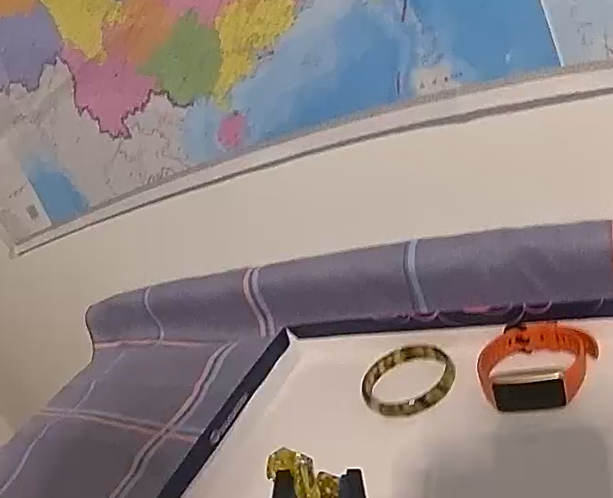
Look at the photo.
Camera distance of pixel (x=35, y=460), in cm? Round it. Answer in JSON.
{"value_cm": 46}

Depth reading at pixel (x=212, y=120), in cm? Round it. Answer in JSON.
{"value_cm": 49}

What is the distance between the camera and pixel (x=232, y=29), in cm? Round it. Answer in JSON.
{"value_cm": 43}

